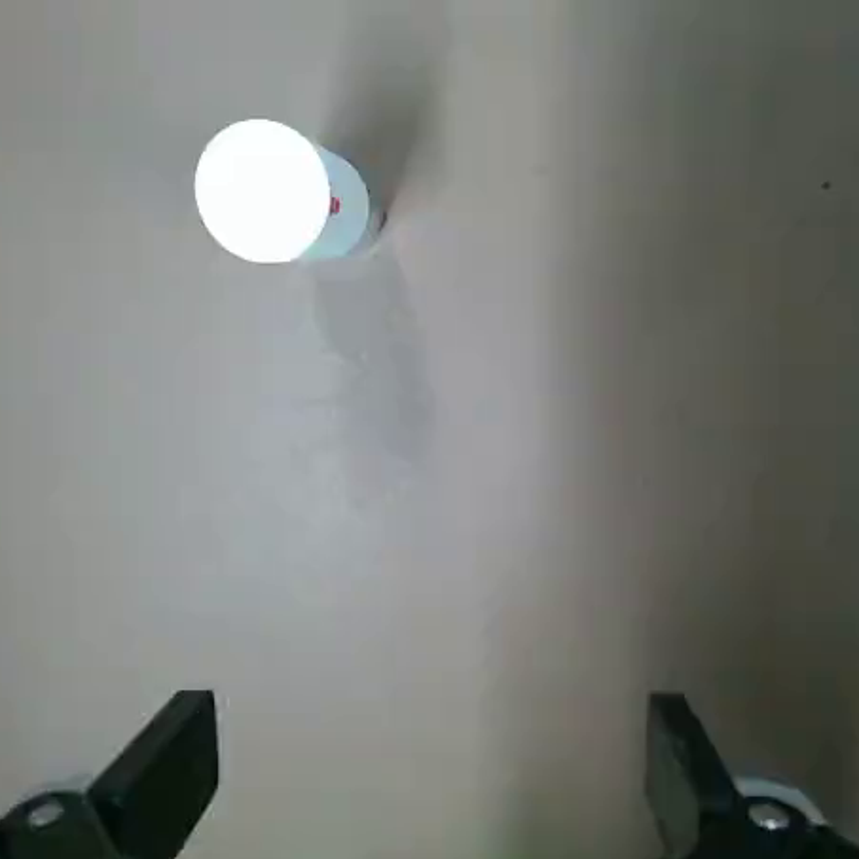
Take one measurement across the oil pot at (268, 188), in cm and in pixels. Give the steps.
Real span ≈ 5.8 cm
Opposite edges: (250, 260), (318, 144)
Apparent span = √((318 - 250)² + (260 - 144)²) = 134 px
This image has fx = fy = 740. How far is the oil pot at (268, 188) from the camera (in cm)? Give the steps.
Depth = focal length · real span / apparent span = 740 · 5.8 / 134 = 32.0 cm
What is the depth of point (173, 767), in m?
0.122
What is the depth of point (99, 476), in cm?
54.1
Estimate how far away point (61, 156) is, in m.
0.478
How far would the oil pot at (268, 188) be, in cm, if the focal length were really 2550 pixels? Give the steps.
Depth = focal length · real span / apparent span = 2550 · 5.8 / 134 = 110.4 cm
